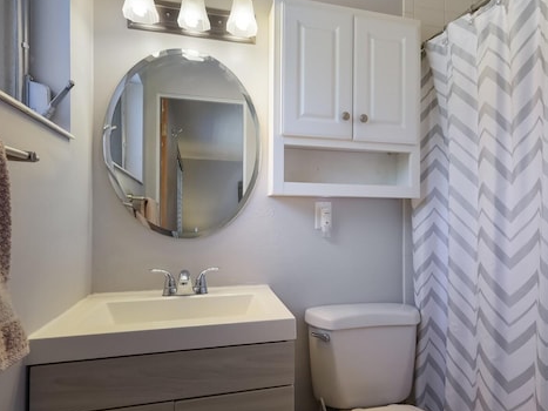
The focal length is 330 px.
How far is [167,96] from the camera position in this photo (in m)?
1.43

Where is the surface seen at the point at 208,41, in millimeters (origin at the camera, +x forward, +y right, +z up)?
(1438, -264, 681)

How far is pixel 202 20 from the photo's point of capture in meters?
1.34

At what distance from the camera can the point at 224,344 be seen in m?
0.99

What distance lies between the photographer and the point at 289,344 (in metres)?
1.04

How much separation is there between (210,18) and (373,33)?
0.68 metres

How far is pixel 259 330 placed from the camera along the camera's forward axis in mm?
1011

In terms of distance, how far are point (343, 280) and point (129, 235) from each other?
0.92 m

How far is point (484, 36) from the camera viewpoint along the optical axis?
115 centimetres

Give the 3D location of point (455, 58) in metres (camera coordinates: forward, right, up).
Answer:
(1.27, 0.74, 0.59)

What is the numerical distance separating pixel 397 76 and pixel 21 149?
1290 mm

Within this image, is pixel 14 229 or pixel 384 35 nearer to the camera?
pixel 14 229

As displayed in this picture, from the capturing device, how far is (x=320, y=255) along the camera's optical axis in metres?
1.50

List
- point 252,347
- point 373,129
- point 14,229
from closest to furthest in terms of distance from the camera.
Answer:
point 14,229
point 252,347
point 373,129

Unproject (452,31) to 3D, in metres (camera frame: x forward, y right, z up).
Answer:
(1.29, 0.73, 0.71)

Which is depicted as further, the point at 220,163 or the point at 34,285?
the point at 220,163

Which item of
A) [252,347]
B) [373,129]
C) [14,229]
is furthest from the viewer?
[373,129]

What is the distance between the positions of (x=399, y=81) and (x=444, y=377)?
1281mm

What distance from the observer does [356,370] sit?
1.30 metres

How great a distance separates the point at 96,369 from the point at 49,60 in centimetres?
93

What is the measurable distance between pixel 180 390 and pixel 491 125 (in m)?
1.31

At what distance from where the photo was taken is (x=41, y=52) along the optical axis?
1.13 metres

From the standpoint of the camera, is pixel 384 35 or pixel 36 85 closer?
pixel 36 85
